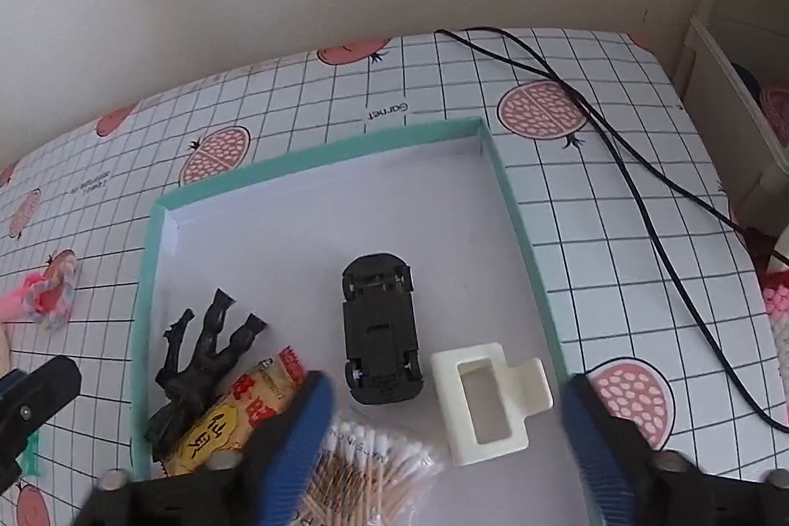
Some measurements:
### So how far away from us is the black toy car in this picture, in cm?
19.8

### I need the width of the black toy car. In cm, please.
3.3

